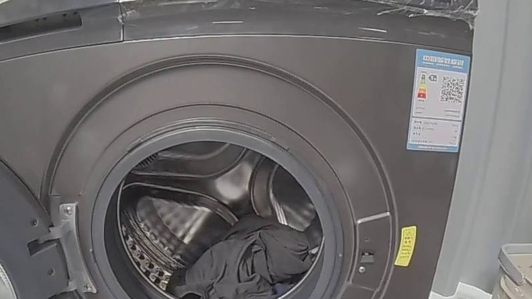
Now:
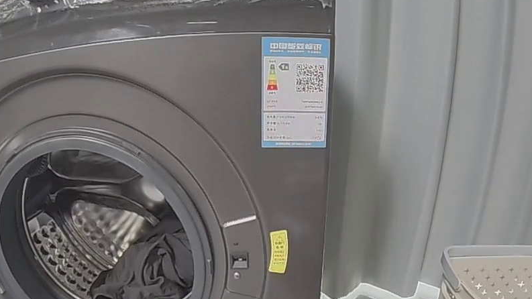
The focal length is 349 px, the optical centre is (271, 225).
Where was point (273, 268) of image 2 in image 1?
[398, 262]
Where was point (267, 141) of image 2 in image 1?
[411, 144]
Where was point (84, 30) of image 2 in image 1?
[239, 20]
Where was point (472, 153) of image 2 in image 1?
[512, 158]
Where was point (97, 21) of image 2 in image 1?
[256, 12]
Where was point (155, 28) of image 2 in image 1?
[314, 27]
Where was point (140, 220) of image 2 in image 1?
[207, 216]
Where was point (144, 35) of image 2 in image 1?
[303, 33]
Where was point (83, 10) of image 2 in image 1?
out of view
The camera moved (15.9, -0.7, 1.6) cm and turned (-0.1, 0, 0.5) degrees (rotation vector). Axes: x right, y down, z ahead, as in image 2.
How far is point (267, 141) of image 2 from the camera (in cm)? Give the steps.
Same point in image 1: (411, 144)
Lens distortion: too large to triangulate
Depth by eye ≈ 35.1 cm
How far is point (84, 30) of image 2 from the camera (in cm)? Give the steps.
Same point in image 1: (239, 20)
Lens distortion: too large to triangulate
Depth by eye ≈ 29.9 cm
